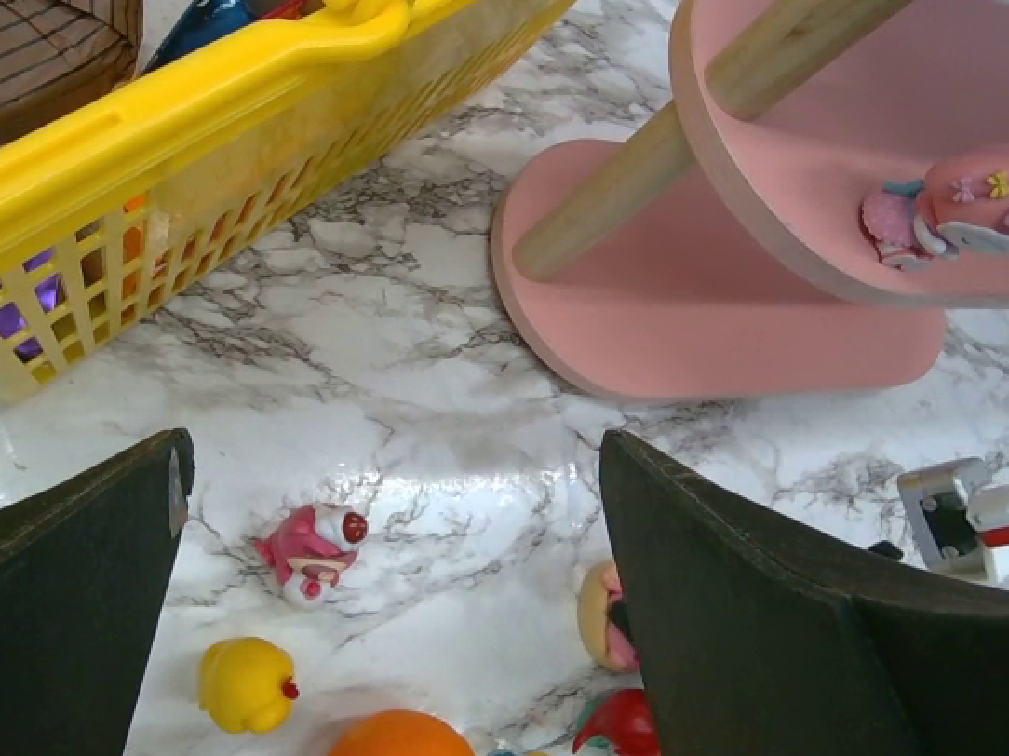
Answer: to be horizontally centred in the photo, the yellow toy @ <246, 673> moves right.
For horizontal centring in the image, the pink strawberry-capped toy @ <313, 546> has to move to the right.
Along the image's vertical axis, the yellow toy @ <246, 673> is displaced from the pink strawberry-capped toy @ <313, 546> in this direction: down.
